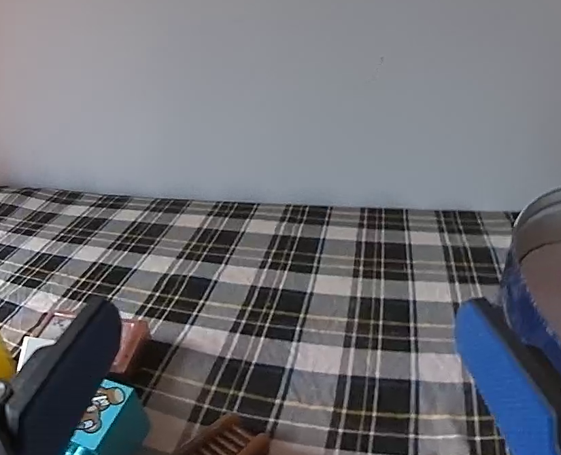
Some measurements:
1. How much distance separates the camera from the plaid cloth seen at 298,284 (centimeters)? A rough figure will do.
29cm
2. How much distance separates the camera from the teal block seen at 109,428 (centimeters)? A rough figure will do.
15cm
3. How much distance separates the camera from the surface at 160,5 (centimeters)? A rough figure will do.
33cm
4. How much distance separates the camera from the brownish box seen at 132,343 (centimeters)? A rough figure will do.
22cm
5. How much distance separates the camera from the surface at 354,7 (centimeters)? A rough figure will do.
31cm
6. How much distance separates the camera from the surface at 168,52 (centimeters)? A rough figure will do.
36cm
